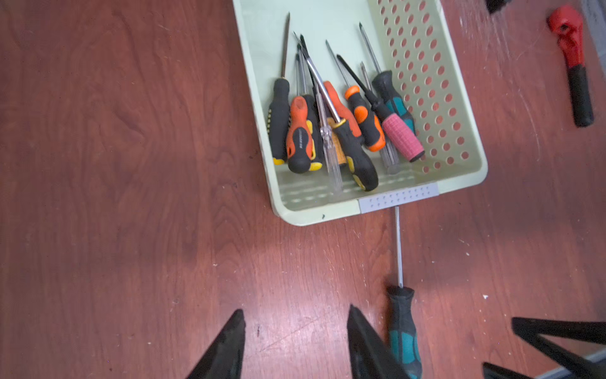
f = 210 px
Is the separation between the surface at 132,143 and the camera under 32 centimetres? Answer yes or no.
Yes
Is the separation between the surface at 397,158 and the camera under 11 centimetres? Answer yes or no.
No
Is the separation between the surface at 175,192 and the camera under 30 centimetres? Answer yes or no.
Yes
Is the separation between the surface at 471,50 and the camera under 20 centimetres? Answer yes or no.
No
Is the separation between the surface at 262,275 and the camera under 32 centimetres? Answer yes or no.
Yes
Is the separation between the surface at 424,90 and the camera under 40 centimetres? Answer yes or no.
Yes
